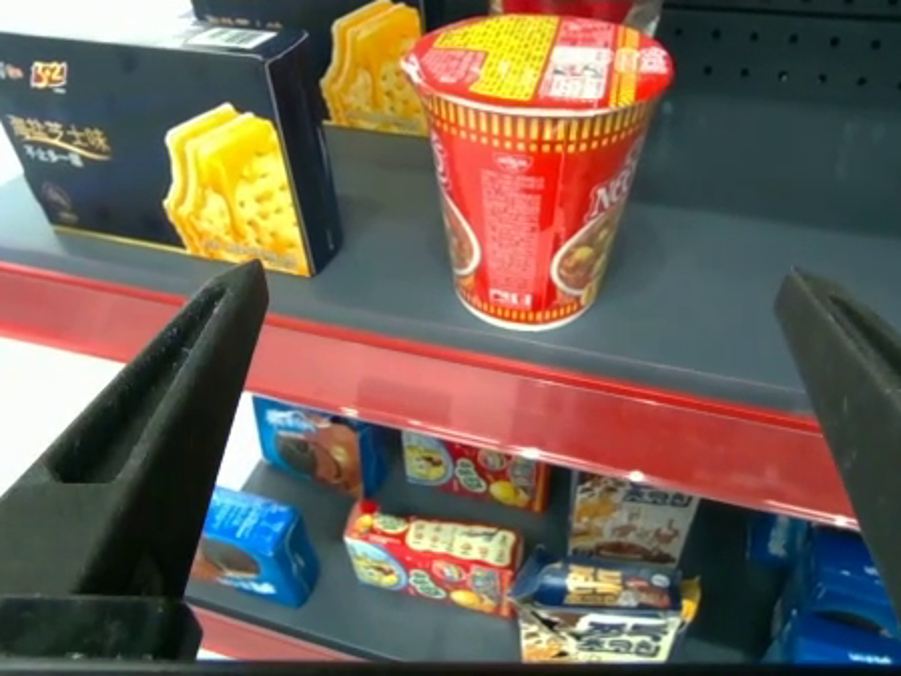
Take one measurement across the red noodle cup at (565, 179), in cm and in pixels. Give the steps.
Physical span ~ 11.5 cm
Edges: (525, 14), (595, 300)
Apparent span = sqrt((595 - 525)**2 + (300 - 14)**2) = 294 px
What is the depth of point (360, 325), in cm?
27.3
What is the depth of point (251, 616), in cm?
56.3
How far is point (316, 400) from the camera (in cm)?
29.0
